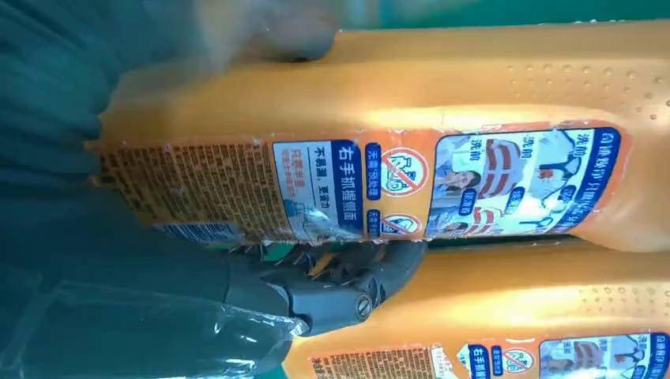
<question>In three-dimensional space, how far apart are the surface at <347, 119> and the surface at <280, 95>?
[A] 2 cm
[B] 3 cm</question>
<answer>[A] 2 cm</answer>
<question>Depth reading at the surface at <253, 98>?
[A] 3 cm
[B] 14 cm
[C] 9 cm
[D] 5 cm</question>
<answer>[C] 9 cm</answer>
<question>Depth of the surface at <560, 140> from the viewer?
[A] 8 cm
[B] 5 cm</question>
<answer>[A] 8 cm</answer>
<question>From this vantage point, how far off is the surface at <330, 114>?
[A] 4 cm
[B] 8 cm
[C] 18 cm
[D] 2 cm</question>
<answer>[B] 8 cm</answer>
<question>From the camera, how far is the surface at <236, 107>?
[A] 9 cm
[B] 16 cm</question>
<answer>[A] 9 cm</answer>
<question>What's the camera's distance to the surface at <280, 95>?
[A] 13 cm
[B] 8 cm
[C] 4 cm
[D] 6 cm</question>
<answer>[B] 8 cm</answer>
